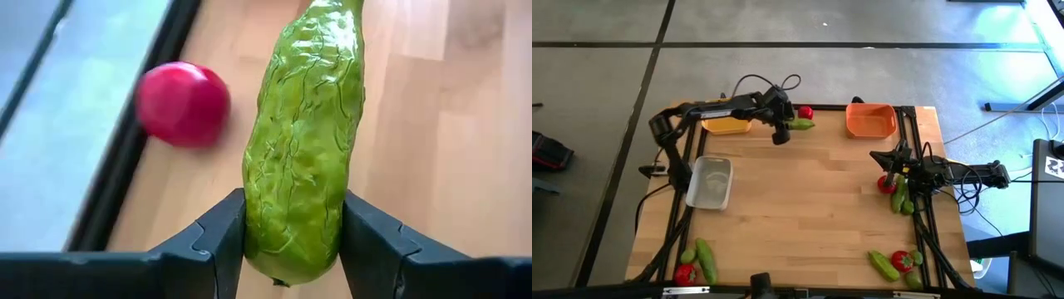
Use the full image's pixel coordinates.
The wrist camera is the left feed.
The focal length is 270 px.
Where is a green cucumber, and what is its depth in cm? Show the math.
Position in the image: (307, 136)
Endpoints: (253, 131), (353, 148)
Size in the image = √((353 - 253)² + (148 - 131)²) = 101 px
Actual size ≈ 3.5 cm
Distance from the camera = focal length · actual size / size in the image = 270 · 3.5 / 101 = 9.4 cm
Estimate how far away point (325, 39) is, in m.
0.099
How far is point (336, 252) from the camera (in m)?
0.088
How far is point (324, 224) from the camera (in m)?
0.085
